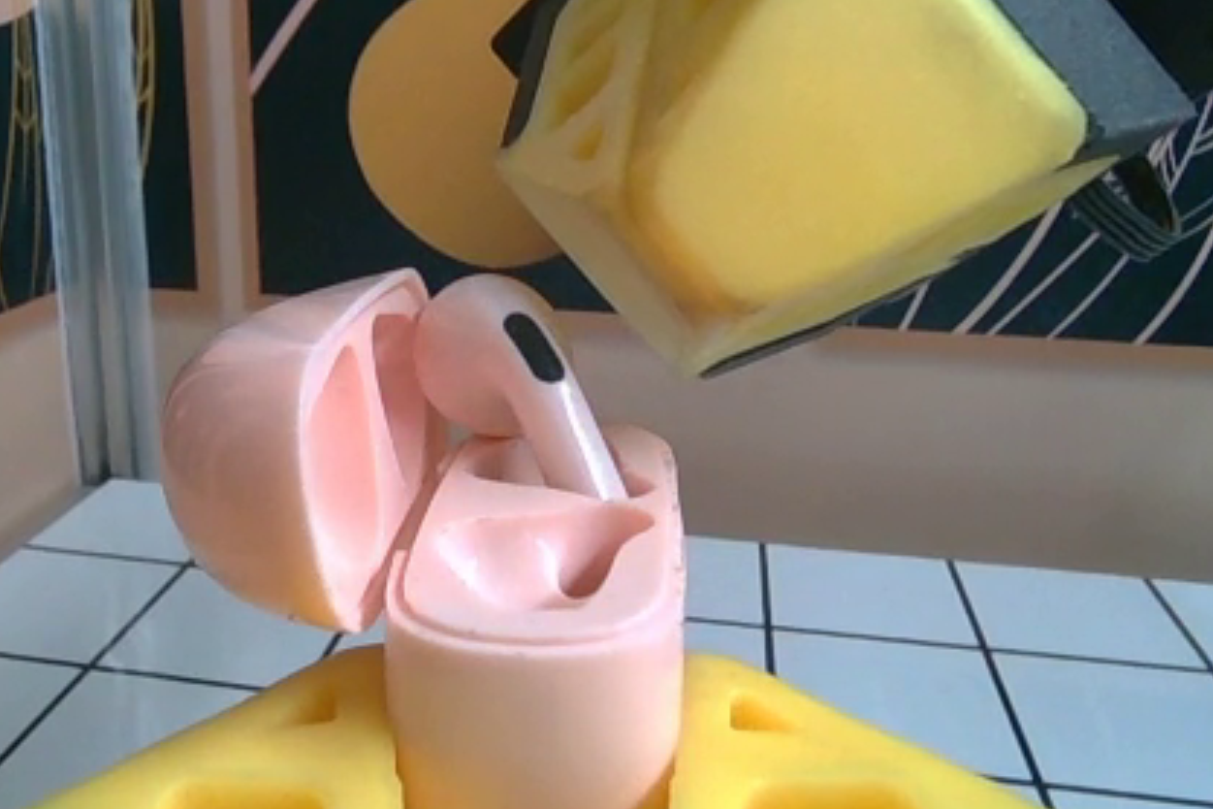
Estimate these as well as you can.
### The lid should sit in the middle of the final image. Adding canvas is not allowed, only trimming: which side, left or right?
right

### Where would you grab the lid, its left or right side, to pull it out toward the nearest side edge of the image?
left

